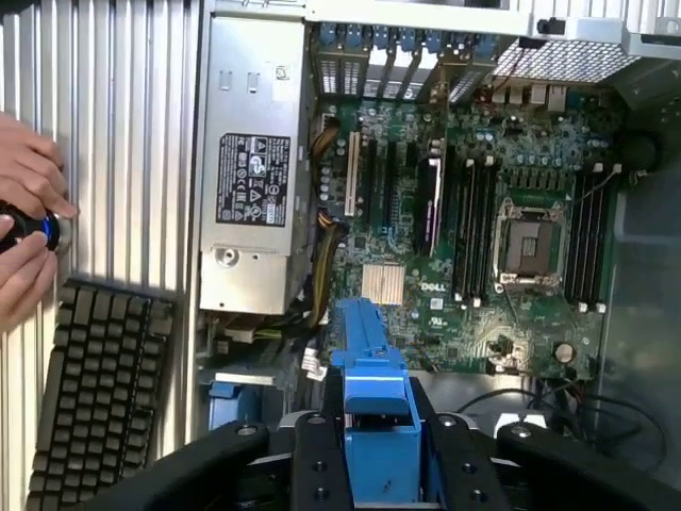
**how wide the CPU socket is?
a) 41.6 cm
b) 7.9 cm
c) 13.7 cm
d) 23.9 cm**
b)

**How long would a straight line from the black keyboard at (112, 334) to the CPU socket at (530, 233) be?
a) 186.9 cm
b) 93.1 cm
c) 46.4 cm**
c)

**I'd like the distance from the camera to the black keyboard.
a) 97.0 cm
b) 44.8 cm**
b)

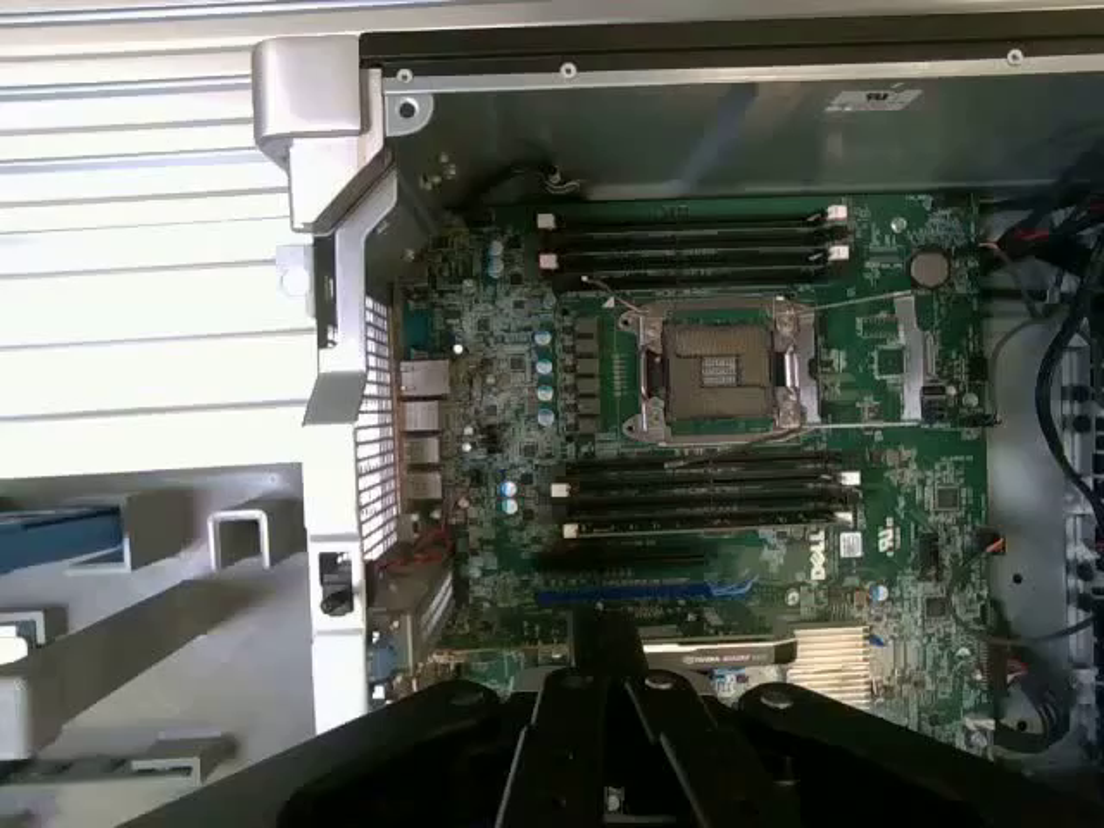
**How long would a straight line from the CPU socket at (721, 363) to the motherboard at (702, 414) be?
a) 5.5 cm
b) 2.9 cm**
b)

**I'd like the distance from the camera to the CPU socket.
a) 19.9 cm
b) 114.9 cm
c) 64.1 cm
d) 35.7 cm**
d)

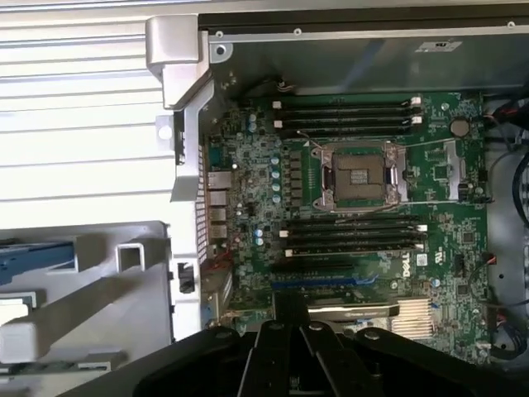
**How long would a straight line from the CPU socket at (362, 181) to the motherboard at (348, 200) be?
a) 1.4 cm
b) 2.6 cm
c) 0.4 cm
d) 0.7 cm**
b)

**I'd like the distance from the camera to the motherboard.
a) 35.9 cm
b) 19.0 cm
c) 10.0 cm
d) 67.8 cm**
a)

